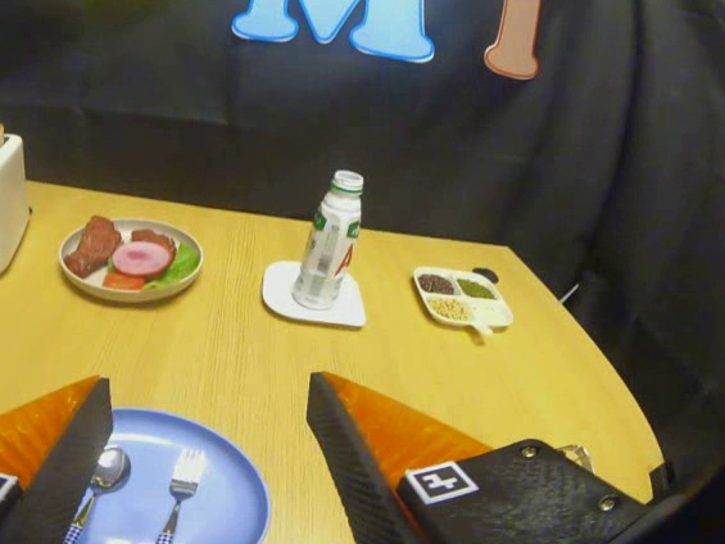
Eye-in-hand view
how far away is the fork at (170, 526) from point (338, 221)
In cm, please. Leave out the unit.

39.5

Depth to point (39, 439), please. In cm, please. Leave out the unit.

7.8

What depth does the camera see the small divided tray at? In cm, please. Leave out the unit.

64.1

